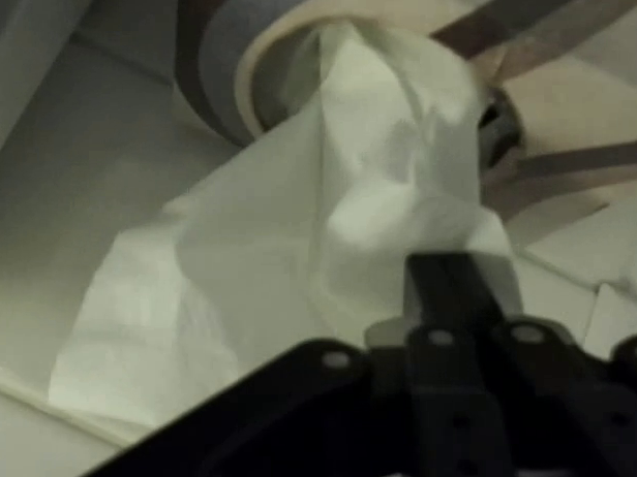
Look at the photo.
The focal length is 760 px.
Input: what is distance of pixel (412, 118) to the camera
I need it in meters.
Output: Roughly 0.155 meters.
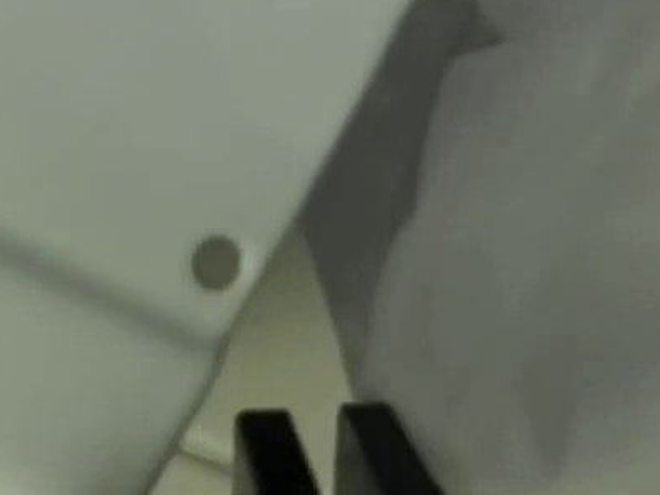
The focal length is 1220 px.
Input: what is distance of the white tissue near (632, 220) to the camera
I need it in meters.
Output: Roughly 0.188 meters.
